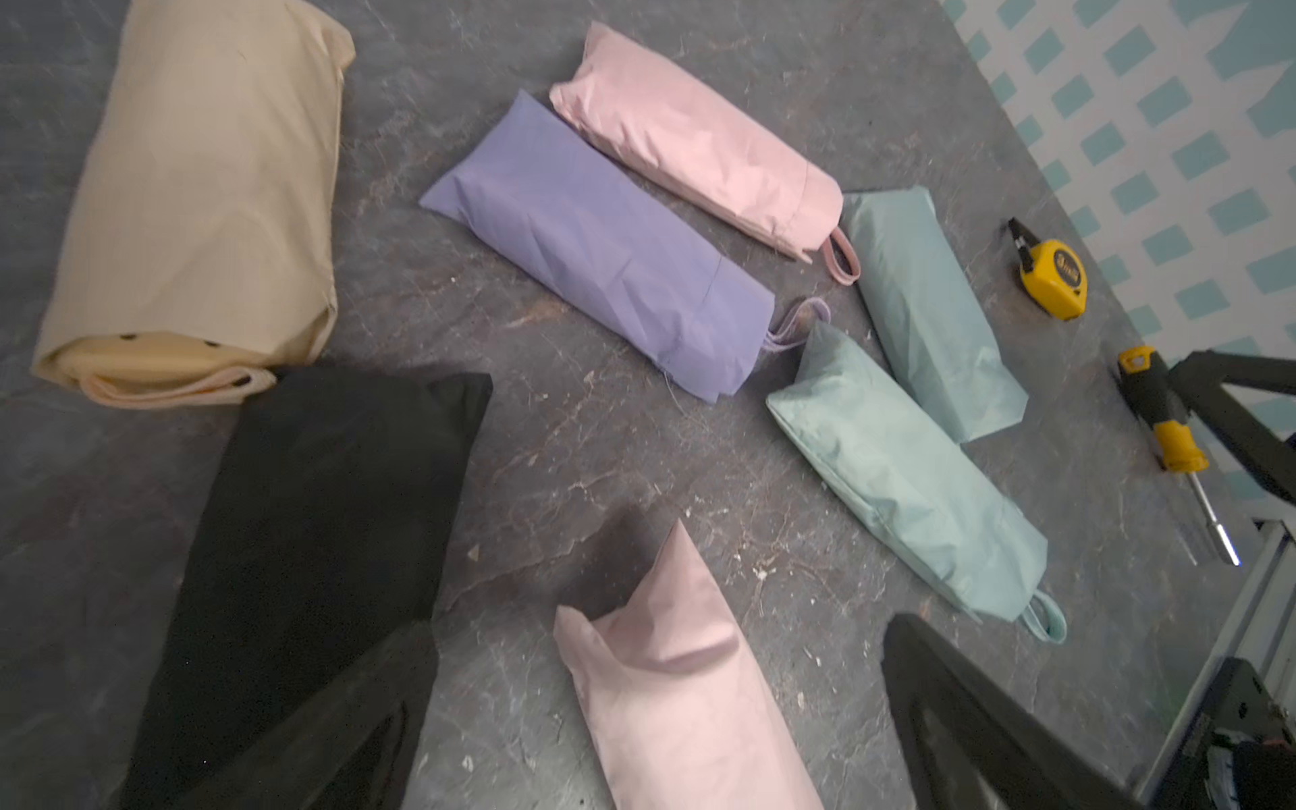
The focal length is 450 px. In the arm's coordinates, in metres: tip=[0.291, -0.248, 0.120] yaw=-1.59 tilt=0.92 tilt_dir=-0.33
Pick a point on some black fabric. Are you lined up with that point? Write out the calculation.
Black fabric: pixel (317, 555)
Going straight down, the gripper lands at: (575, 628)
Offset right in the picture ~ -0.080 m
Offset up in the picture ~ 0.020 m
Picture right, in the arm's axes = (cos(yaw), sin(yaw)) = (cos(-1.59), sin(-1.59)) = (-0.019, -1.000)
Picture up, in the arm's axes = (-sin(yaw), cos(yaw)) = (1.000, -0.019)
Move = offset right * picture right + offset up * picture up = -0.080 * (-0.019, -1.000) + 0.020 * (1.000, -0.019) = (0.022, 0.080) m
Target = tip + move = (0.291, -0.248) + (0.022, 0.080) = (0.313, -0.168) m
Distance to move = sqrt(0.022**2 + 0.080**2) = 0.083 m
Lined up (within 0.02 m)? 0.083 >= 0.02, so no
